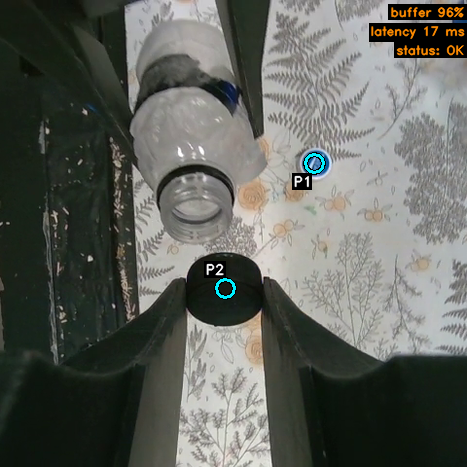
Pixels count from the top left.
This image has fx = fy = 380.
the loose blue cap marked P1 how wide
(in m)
Approximately 0.029 m.

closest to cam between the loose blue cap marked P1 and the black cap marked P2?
The black cap, by the look of it.

